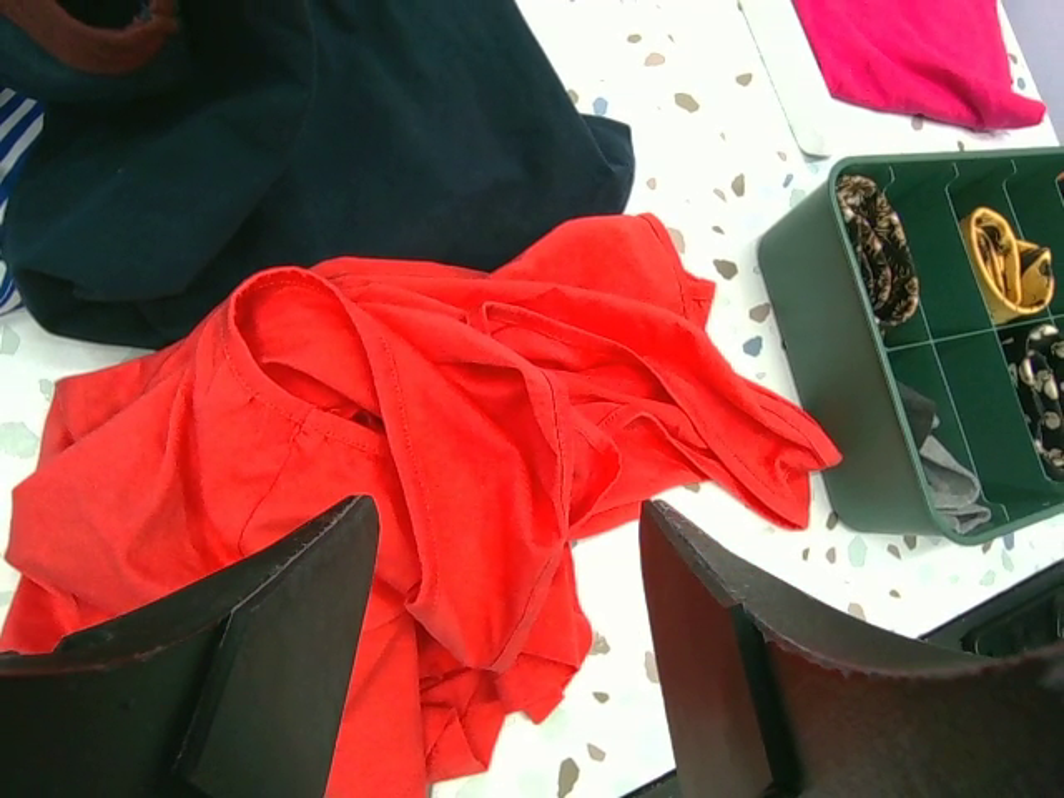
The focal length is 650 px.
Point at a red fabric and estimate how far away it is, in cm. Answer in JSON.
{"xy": [507, 408], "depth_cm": 27.9}
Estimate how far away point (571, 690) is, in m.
0.352
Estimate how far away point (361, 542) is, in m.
0.133
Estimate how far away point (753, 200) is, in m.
0.467
